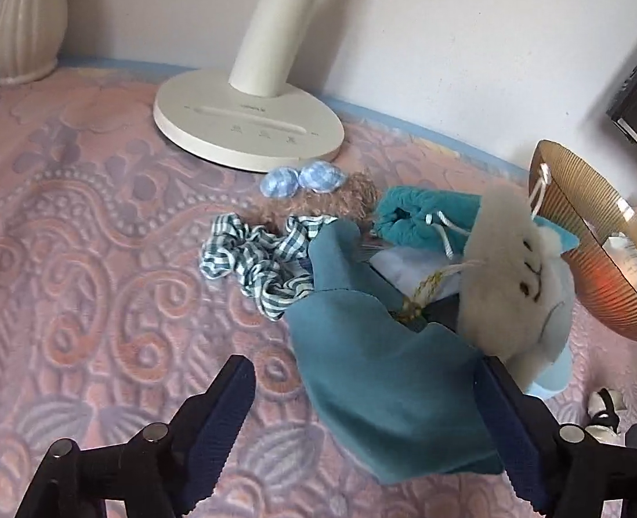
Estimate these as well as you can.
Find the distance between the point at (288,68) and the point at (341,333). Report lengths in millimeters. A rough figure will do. 249 mm
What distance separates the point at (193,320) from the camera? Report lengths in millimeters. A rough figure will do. 155 mm
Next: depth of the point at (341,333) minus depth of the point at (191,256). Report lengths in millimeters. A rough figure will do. -53 mm
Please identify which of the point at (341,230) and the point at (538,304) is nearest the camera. the point at (538,304)
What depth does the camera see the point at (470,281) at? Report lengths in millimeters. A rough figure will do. 116 mm
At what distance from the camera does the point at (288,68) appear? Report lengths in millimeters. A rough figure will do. 279 mm
